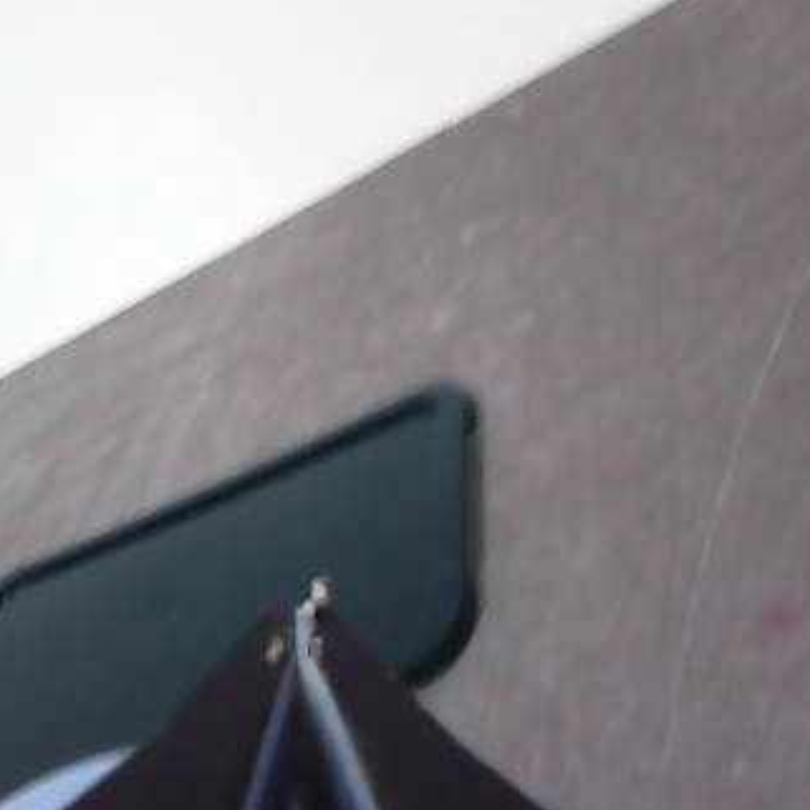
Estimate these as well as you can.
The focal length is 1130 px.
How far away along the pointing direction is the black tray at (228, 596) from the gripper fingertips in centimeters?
27.3 cm.
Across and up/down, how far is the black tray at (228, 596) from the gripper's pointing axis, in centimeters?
Left by 2.7 cm; down by 14.8 cm.
